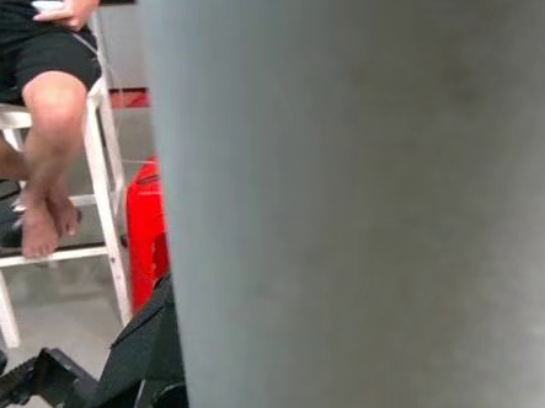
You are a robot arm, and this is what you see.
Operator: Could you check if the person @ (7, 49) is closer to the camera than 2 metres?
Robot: yep
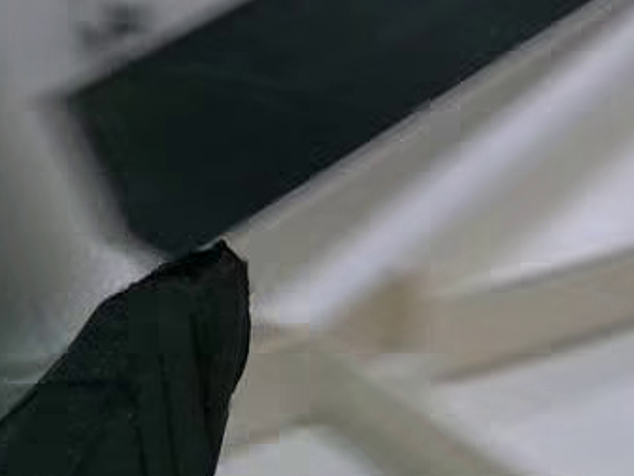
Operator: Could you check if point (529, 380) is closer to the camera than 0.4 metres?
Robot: yep
